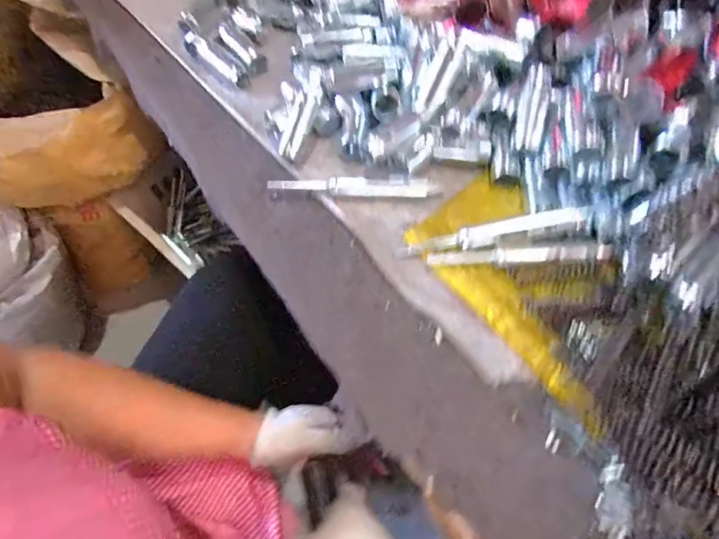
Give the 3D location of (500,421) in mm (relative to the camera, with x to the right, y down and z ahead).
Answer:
(101, 108, 299)

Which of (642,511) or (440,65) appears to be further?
(440,65)

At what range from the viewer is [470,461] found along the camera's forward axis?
11.38 inches

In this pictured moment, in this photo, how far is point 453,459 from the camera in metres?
0.289

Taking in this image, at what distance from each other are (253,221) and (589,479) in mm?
330

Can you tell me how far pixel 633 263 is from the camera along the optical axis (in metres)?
0.325

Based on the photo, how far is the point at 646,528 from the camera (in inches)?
10.36

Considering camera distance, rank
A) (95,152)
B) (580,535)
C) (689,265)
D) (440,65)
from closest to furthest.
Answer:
1. (580,535)
2. (689,265)
3. (440,65)
4. (95,152)

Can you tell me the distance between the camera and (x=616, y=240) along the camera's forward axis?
13.37 inches

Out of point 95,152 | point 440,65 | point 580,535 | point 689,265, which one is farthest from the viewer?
point 95,152

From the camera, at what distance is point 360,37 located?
42.1cm

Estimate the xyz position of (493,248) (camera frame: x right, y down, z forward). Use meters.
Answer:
(0.109, -0.017, 0.341)

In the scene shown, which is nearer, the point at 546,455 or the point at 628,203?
the point at 546,455

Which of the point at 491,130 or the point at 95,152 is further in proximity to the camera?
the point at 95,152

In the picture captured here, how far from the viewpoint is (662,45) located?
340 millimetres

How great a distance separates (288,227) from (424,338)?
154 mm

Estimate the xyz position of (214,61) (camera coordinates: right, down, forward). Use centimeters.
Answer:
(-15.3, -22.0, 44.4)

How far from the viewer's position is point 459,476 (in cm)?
28.4

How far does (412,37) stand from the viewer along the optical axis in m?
0.367

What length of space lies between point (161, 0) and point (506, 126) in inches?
21.53

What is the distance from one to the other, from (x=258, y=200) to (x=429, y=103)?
0.182 metres

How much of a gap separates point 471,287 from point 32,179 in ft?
2.221

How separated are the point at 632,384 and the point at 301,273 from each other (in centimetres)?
26.4
